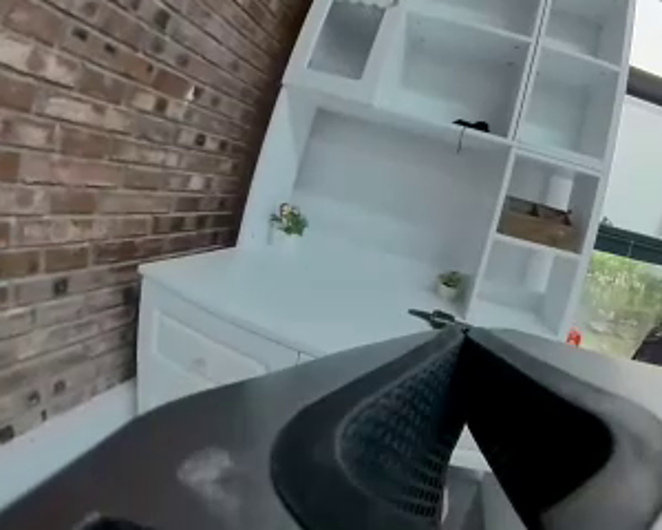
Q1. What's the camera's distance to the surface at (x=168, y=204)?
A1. 0.907 m

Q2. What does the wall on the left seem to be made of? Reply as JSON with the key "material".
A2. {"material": "brick"}

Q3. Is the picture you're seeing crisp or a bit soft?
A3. A bit soft and blurry

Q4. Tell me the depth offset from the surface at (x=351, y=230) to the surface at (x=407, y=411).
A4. -1.169 m

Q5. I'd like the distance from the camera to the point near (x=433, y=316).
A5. 0.808 m

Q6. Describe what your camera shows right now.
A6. Beyond the dark gripper jaws in the foreground is a white cabinet with shelves and two small potted plants, tilted in view beside a brick wall.

